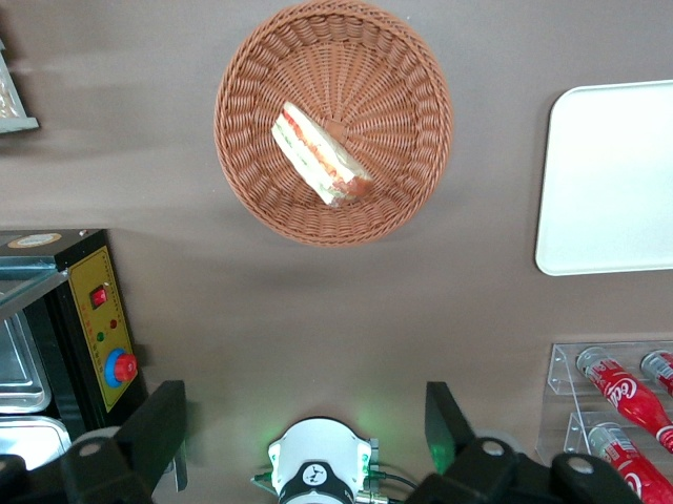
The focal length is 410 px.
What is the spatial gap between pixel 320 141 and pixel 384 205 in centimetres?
13.6

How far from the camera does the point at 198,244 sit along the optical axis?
0.618m

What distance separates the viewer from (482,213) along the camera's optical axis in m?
0.593

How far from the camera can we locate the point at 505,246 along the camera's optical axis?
61.1cm

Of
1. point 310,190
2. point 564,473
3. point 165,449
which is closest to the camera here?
point 564,473

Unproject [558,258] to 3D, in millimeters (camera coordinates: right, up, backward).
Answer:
(333, -2, -616)

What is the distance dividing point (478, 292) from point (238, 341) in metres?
0.399

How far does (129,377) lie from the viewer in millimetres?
633

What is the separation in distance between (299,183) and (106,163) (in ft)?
0.904

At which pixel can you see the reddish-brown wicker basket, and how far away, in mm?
[264, 201], 555 mm

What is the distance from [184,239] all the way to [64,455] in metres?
0.544

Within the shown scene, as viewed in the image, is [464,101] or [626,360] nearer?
[464,101]

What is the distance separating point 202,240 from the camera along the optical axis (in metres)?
0.615

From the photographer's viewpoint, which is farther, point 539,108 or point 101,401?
point 101,401

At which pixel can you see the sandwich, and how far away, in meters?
[318,158], 0.474 meters

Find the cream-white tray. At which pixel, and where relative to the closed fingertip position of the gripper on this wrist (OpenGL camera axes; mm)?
(610, 179), offset (394, 163, -407)

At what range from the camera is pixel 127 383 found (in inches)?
25.63

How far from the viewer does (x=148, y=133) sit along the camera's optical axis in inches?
22.05

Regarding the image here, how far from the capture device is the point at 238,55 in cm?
47.4

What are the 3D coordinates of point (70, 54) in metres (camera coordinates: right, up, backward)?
(-0.348, 0.264, -0.526)
